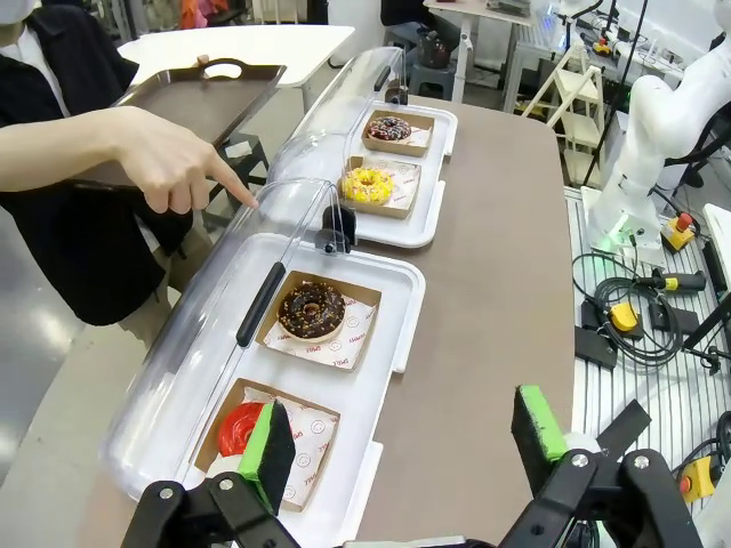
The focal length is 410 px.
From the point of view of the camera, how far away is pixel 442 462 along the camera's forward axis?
47.2 centimetres

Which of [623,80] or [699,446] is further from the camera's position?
[623,80]

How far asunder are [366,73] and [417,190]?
9.97 inches

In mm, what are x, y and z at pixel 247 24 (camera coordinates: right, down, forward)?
(-1207, -2623, 3577)

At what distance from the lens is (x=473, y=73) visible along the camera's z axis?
112.15 inches

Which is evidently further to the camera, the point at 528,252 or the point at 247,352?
the point at 528,252

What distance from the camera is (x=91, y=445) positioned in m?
1.25

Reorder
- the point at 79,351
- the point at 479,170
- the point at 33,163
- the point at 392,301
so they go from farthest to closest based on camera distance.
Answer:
the point at 79,351
the point at 479,170
the point at 392,301
the point at 33,163

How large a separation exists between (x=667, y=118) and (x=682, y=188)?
2286mm

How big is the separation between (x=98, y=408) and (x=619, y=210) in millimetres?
1859

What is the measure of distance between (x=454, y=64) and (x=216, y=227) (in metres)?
1.77

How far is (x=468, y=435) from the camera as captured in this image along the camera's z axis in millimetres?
493

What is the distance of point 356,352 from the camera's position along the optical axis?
559mm

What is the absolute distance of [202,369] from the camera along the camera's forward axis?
38.8 cm

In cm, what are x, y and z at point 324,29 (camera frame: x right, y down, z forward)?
(-15.6, -98.4, 141.6)

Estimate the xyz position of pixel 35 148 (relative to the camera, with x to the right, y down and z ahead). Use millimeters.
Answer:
(-327, -130, 303)

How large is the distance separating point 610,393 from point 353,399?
506 mm

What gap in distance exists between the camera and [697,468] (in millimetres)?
489

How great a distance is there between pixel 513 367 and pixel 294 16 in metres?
4.09

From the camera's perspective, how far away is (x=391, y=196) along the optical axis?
741 mm

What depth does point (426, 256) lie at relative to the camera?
0.67m

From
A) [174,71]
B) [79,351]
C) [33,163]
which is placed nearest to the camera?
[33,163]

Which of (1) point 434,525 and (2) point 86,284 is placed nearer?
(1) point 434,525
